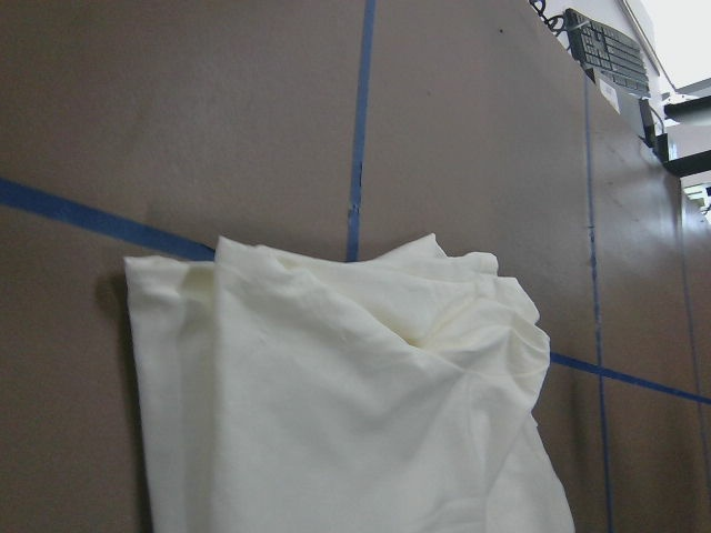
* **sensor-to-point column 487, row 187 distance:** 47.4 centimetres
* **range to point column 370, row 395:** 29.2 centimetres
* **distance from camera to point column 607, row 240:** 66.5 centimetres
* **measured depth of point column 244, row 232:** 28.1 centimetres
